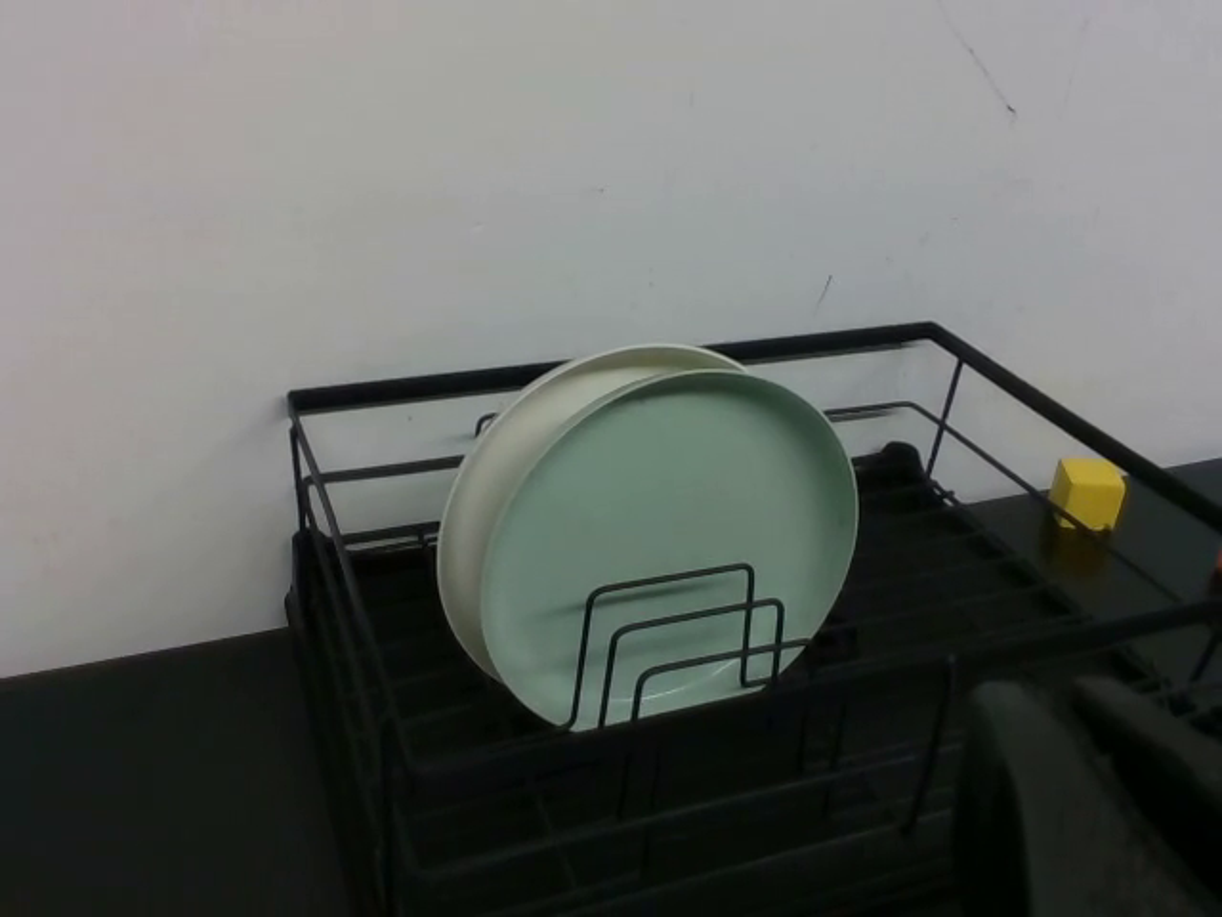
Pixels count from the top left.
Do you know how wide the plate at <671, 509> is? (Unit: inches) Roughly is fine. Leave out the unit.
8
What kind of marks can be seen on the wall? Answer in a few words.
Thin dark scuffs and scratches
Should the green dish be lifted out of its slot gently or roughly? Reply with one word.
Gently
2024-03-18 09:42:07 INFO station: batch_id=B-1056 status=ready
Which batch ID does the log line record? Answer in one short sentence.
The batch ID is B-1056.
Tell me the distance from the camera to the plate at <671, 509>. (Unit: inches) Roughly is fine. Leave out the unit.
22
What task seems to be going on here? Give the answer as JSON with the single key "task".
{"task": "loading or unloading a dish rack"}
